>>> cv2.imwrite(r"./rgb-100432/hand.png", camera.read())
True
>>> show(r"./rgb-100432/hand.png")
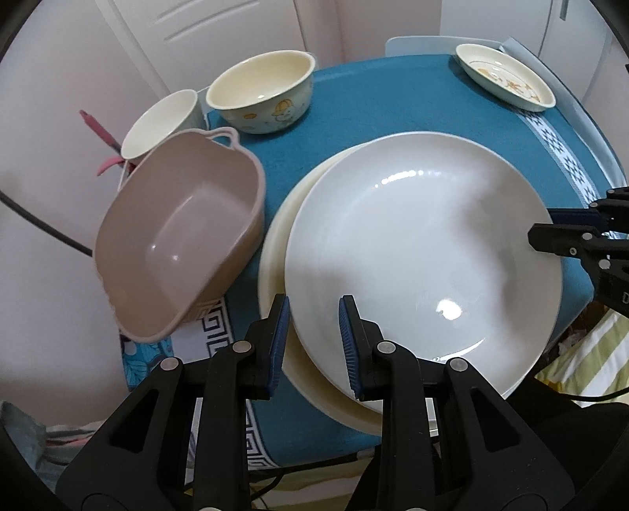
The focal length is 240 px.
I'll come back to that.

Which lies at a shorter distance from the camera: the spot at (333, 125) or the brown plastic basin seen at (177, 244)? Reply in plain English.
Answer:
The brown plastic basin seen at (177, 244) is nearer the lens.
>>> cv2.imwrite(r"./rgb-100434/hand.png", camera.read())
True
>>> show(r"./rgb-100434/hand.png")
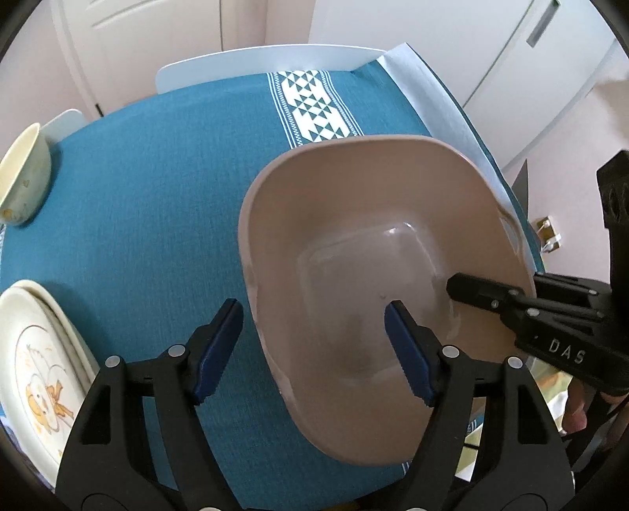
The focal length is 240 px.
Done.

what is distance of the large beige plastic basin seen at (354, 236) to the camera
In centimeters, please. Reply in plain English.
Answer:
It's about 16.9 centimeters away.
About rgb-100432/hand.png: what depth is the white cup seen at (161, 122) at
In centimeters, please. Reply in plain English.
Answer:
25.2 centimeters.
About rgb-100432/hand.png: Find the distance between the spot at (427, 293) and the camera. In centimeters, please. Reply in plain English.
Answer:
Its depth is about 15.9 centimeters.
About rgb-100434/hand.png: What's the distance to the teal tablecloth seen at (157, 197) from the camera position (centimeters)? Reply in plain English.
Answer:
Roughly 16.3 centimeters from the viewpoint.
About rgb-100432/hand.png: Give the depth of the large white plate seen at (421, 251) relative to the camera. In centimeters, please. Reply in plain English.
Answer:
I'd say 16.7 centimeters.
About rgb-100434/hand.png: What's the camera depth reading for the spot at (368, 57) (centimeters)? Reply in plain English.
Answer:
About 22.2 centimeters.
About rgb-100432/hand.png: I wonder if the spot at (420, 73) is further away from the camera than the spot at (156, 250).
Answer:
Yes.
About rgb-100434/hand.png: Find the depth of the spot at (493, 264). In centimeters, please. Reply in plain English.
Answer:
Roughly 13.1 centimeters from the viewpoint.
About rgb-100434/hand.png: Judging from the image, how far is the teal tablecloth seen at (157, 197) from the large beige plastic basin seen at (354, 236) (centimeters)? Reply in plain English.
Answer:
15.7 centimeters or so.
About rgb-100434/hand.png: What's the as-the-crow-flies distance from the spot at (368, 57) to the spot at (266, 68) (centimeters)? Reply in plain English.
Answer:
~12.3 centimeters
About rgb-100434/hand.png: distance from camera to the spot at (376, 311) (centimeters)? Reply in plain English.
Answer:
15.5 centimeters or so.
